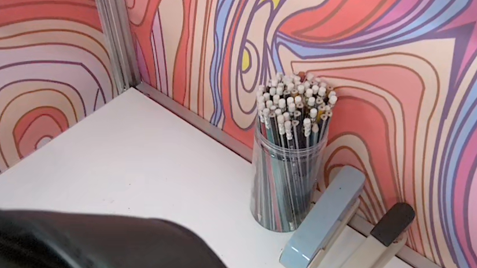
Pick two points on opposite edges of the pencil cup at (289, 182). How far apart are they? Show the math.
Physical size: about 7.6 cm
Opposite edges: (253, 181), (315, 184)
Size in pixels = sqrt((315 - 253)^2 + (184 - 181)^2) = 62 px
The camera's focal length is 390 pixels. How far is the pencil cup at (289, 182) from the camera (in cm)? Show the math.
Distance = focal length * physical size / size in pixels = 390 * 7.6 / 62 = 47.8 cm
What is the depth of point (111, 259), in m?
0.095
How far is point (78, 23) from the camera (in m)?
0.632
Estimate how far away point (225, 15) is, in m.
0.534
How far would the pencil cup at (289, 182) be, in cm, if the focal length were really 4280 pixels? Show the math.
Distance = focal length * physical size / size in pixels = 4280 * 7.6 / 62 = 524.6 cm
